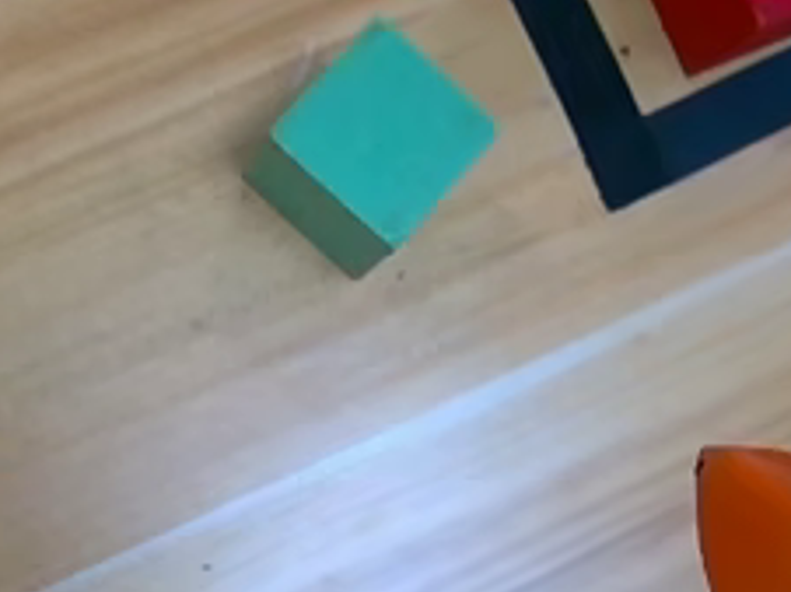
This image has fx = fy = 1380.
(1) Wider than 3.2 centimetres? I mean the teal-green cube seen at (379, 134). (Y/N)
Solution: Y
